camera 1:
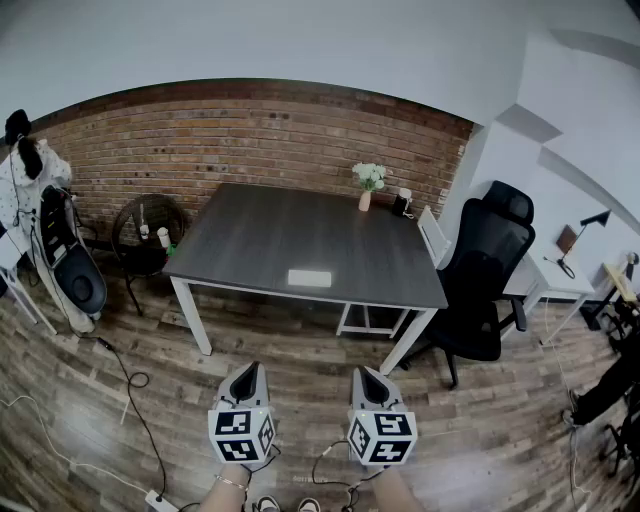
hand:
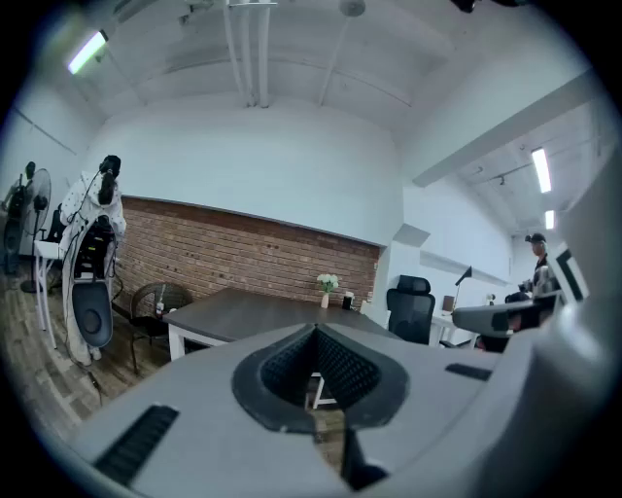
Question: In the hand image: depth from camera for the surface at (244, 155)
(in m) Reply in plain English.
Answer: The depth is 1.19 metres.

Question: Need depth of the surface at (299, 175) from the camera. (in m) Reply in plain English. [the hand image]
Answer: Somewhere near 1.27 metres.

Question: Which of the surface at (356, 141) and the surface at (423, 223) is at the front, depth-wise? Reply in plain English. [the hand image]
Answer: That would be the surface at (423, 223).

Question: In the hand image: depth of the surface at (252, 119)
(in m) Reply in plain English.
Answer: I'd estimate 1.24 metres.

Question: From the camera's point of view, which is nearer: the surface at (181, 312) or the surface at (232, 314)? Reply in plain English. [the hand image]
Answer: The surface at (181, 312) is closest.

